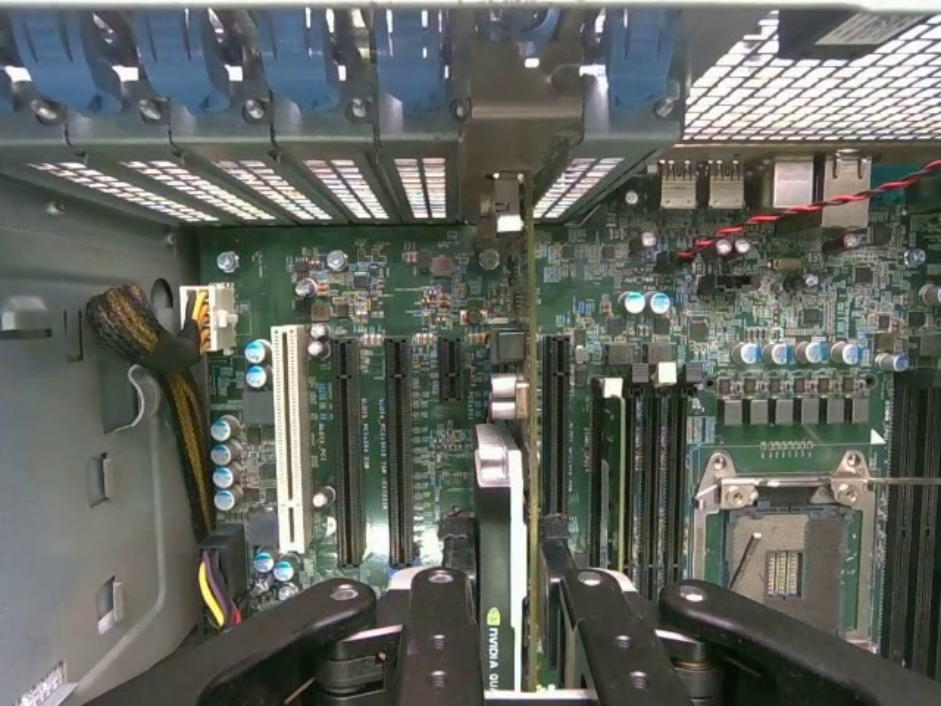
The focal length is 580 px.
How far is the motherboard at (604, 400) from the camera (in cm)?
23.3
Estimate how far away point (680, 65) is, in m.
0.113
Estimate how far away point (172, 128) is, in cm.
11.3
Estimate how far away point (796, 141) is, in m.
0.189
